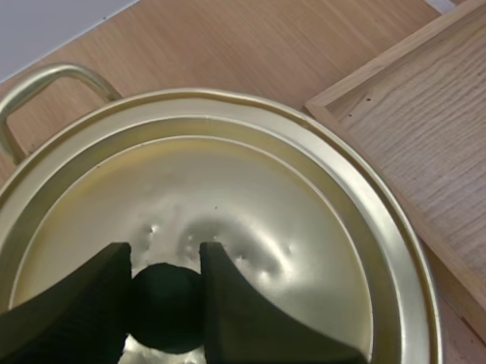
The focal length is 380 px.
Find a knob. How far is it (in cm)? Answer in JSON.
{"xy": [167, 305], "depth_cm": 11.1}
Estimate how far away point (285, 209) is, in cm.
14.1
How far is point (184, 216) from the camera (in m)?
0.143
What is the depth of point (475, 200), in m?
0.194
